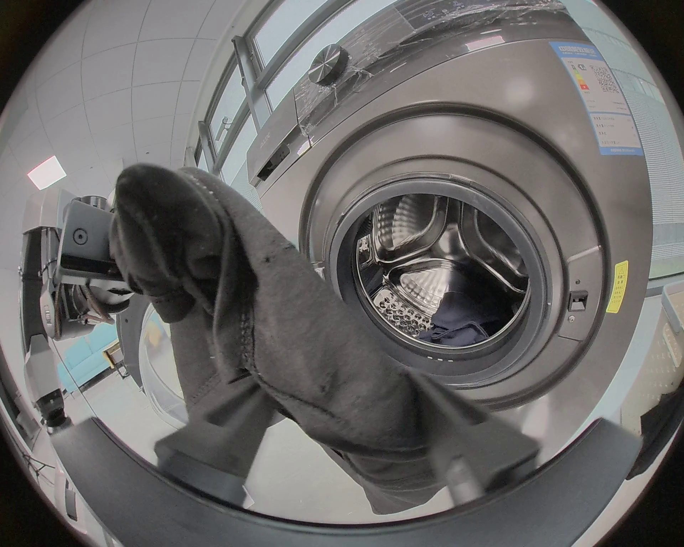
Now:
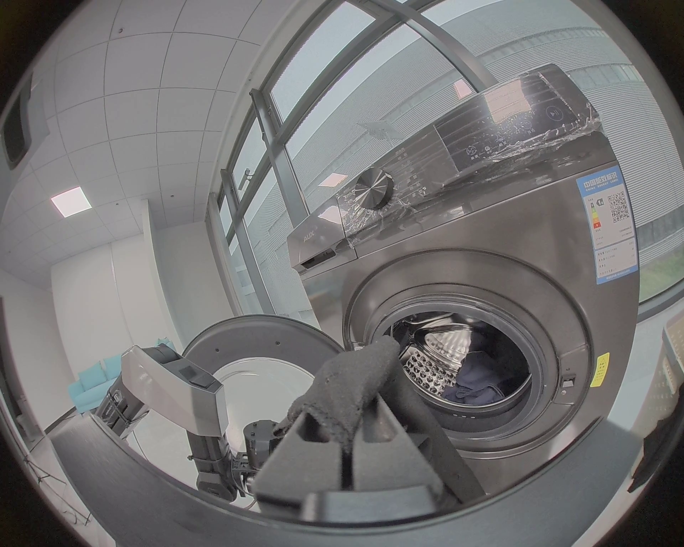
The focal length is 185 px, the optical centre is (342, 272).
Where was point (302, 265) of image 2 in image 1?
[259, 176]
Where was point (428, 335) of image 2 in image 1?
[403, 277]
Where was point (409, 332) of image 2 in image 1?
[382, 272]
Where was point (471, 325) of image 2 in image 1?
[451, 260]
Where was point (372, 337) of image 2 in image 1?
[330, 248]
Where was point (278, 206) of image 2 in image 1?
hidden
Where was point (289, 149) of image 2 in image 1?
[270, 94]
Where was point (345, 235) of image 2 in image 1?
[298, 122]
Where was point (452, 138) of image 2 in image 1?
[410, 9]
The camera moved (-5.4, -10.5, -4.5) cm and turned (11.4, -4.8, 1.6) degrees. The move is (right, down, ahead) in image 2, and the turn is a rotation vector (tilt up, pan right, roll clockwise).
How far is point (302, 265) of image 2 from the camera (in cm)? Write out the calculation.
Same point in image 1: (259, 176)
Lens distortion: too large to triangulate
Estimated depth ~ 43.1 cm
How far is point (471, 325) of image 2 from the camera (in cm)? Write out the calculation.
Same point in image 1: (451, 260)
Lens distortion: too large to triangulate
Estimated depth ~ 45.9 cm
